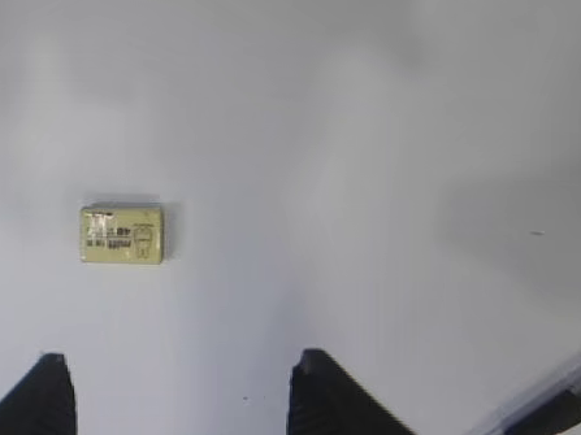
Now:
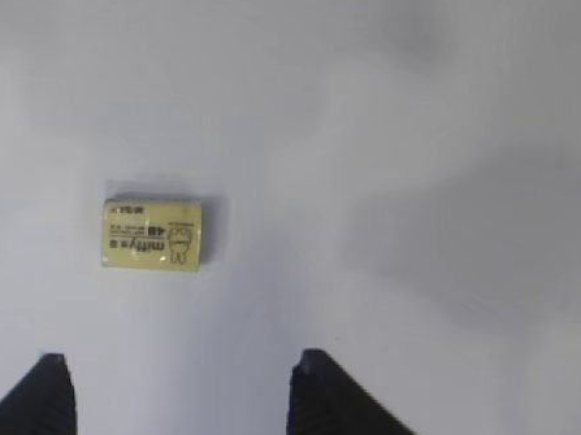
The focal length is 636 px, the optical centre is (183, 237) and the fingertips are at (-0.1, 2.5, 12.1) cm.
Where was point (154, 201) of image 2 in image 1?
[121, 207]
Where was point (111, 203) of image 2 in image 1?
[86, 210]
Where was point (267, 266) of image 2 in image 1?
[219, 260]
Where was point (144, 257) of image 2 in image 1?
[115, 254]
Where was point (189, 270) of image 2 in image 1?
[152, 264]
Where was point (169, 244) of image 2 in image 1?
[135, 242]
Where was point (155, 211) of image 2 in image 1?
[122, 215]
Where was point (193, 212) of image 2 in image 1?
[152, 215]
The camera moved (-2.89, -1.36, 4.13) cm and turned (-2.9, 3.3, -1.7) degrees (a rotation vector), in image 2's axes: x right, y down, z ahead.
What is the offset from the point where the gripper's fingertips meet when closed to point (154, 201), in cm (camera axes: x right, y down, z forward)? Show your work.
In image 1: (121, 207)
Lens distortion: small
Without the rotation = (121, 207) rotated by (2.9, -3.3, 1.7) degrees = (85, 172)
Shift in x = 85 − 154 = -69 px
Pixels from centre = 85 − 183 = -98 px
Depth = (focal length × move right − pixels from centre × move ahead) ÷ shift = (636 × (-2.89) − (-98) × 4.13) ÷ (-69) = (-1838.04 − (-404.74)) ÷ (-69) = -1433.3 ÷ (-69) = 20.8 cm
Right of the camera = (x − centre x) × depth ÷ focal length = (154 − 183) × 20.8 ÷ 636 = -0.9 cm
Down from the camera = (y − centre y) × depth ÷ focal length = (201 − 237) × 20.8 ÷ 636 = -1.2 cm
Offset = (right, down, depth) − fingertips = (-0.9, -1.2, 20.8) − (-0.1, 2.5, 12.1) = (-0.8, -3.7, 8.7) cm
Is that point where the fingertips would close? no
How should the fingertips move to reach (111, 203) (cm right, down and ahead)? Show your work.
In image 1: (86, 210)
Lens distortion: small
Without the rotation = (86, 210) rotated by (2.9, -3.3, 1.7) degrees = (49, 174)
Shift in x = 49 − 111 = -62 px
Pixels from centre = 49 − 183 = -134 px
Depth = (focal length × move right − pixels from centre × move ahead) ÷ shift = (636 × (-2.89) − (-134) × 4.13) ÷ (-62) = (-1838.04 − (-553.42)) ÷ (-62) = -1284.62 ÷ (-62) = 20.7 cm
Right of the camera = (x − centre x) × depth ÷ focal length = (111 − 183) × 20.7 ÷ 636 = -2.3 cm
Down from the camera = (y − centre y) × depth ÷ focal length = (203 − 237) × 20.7 ÷ 636 = -1.1 cm
Offset = (right, down, depth) − fingertips = (-2.3, -1.1, 20.7) − (-0.1, 2.5, 12.1) = (-2.2, -3.6, 8.6) cm
Is that point where the fingertips would close? no
